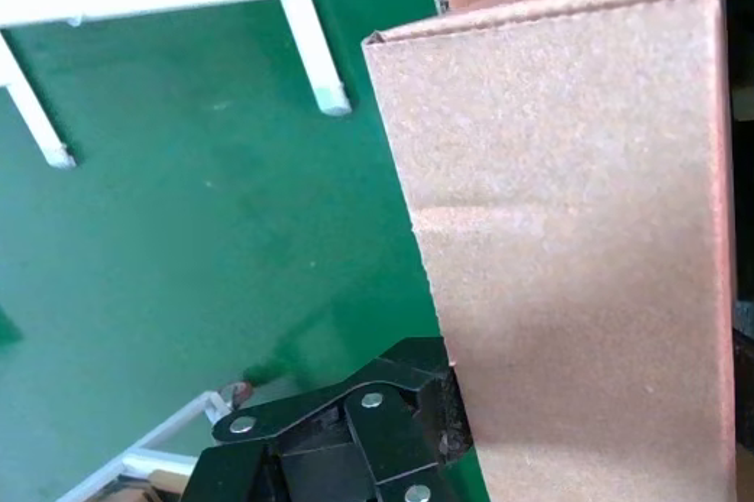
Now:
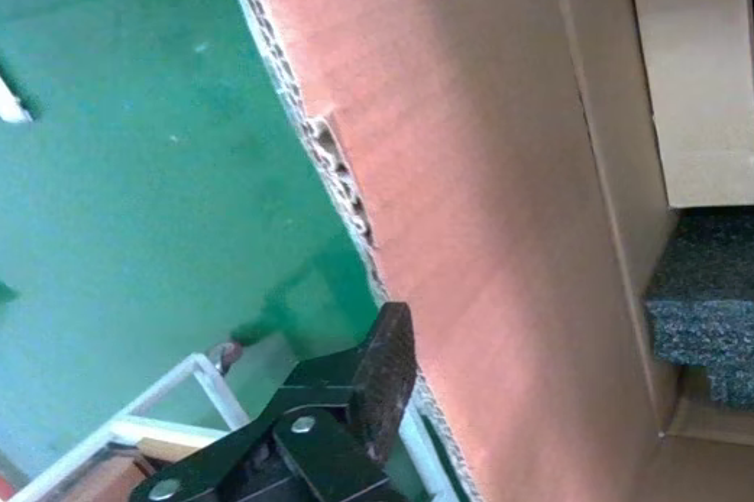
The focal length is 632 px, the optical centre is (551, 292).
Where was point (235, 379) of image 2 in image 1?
hidden
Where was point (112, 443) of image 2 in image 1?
[122, 476]
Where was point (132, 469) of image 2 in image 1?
[141, 500]
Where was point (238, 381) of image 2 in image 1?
hidden
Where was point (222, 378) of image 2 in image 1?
hidden
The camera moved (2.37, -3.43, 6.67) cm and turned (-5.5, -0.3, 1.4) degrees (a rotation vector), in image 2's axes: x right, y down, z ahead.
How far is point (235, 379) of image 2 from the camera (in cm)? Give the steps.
In image 1: hidden, so can't triangulate
Depth by eye ≈ 190.6 cm
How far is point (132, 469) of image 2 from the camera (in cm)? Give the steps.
In image 1: (141, 500)
Lens distortion: small
With the camera's turn undone = (141, 500) rotated by (5.5, 0.3, -1.4) degrees = (161, 444)
Disparity in x = 161 - 132 = 29 px
Pixels from centre = 161 - 551 = -390 px
Depth = (focal length · move right - pixels from centre · move ahead) / disparity = (632 · 2.37 - (-390) · 6.67) / 29 = (1497.84 - (-2601.3)) / 29 = 4099.14 / 29 = 141.3 cm
